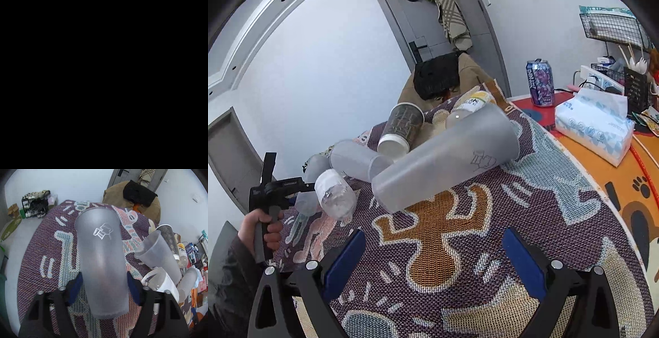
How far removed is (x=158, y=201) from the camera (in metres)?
0.508

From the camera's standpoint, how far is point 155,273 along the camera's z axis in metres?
0.125

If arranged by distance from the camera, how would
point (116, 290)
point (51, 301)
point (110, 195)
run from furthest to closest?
point (110, 195) > point (116, 290) > point (51, 301)

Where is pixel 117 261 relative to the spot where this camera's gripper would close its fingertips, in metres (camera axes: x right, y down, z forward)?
(0.018, -0.023, -0.027)

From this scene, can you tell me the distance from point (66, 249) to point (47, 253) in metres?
0.042

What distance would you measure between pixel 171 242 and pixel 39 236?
14.56 inches

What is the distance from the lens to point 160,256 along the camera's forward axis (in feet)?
0.442

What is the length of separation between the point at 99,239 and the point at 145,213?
727 mm

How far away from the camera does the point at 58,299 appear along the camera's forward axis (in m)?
0.057

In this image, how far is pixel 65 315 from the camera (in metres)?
0.041

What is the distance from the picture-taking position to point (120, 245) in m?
0.113

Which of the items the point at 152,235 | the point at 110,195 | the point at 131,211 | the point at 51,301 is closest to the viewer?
the point at 51,301

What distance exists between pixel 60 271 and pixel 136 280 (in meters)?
0.122

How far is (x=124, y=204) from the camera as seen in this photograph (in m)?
0.667

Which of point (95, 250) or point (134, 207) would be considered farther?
point (134, 207)

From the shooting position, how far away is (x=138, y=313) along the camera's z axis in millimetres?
118

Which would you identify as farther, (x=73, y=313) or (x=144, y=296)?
(x=73, y=313)

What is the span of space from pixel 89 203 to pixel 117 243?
174 millimetres

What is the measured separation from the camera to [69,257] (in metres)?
0.143

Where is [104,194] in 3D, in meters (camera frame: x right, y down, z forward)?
(0.004, -0.586, 0.656)

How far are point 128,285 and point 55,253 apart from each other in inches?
5.49

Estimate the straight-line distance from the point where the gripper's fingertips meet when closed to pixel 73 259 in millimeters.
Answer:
63

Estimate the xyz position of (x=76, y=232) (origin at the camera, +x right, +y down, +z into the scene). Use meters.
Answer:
(-0.064, -0.046, 0.172)

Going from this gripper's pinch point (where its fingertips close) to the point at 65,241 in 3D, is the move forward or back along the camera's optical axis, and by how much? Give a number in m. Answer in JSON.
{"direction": "forward", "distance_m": 0.022}

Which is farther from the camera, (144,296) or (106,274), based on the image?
(106,274)

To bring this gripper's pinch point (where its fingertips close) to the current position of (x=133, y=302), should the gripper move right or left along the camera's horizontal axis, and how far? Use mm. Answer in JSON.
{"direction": "right", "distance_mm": 59}

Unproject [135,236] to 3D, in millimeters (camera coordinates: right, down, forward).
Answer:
(96, -49, 231)
